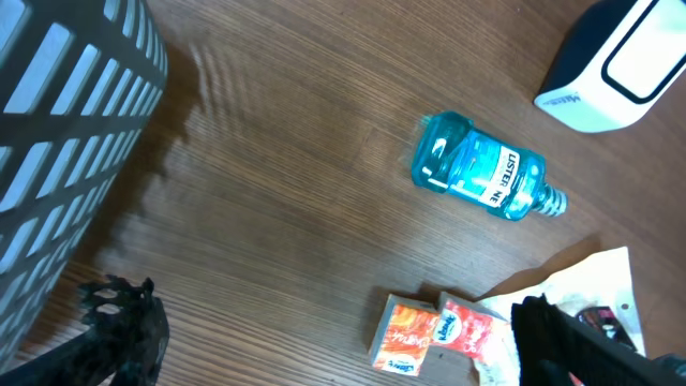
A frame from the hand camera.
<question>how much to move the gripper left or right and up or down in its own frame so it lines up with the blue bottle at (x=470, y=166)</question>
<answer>Move the gripper 4.7 inches right and 1.9 inches down.</answer>
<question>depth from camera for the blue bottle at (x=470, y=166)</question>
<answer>12.8 inches, roughly.</answer>
